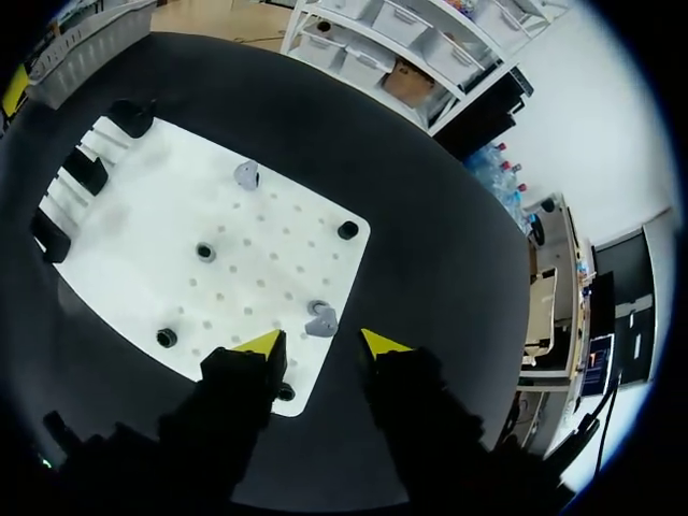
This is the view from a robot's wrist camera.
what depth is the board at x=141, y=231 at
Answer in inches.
The board at x=141, y=231 sits about 4.5 in away.
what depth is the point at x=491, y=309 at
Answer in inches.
The point at x=491, y=309 sits about 9.4 in away.
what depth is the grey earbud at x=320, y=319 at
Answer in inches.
The grey earbud at x=320, y=319 sits about 4.7 in away.
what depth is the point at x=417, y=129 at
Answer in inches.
The point at x=417, y=129 sits about 10.5 in away.
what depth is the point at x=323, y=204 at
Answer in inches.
The point at x=323, y=204 sits about 6.7 in away.
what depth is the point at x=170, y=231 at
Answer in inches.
The point at x=170, y=231 sits about 4.9 in away.
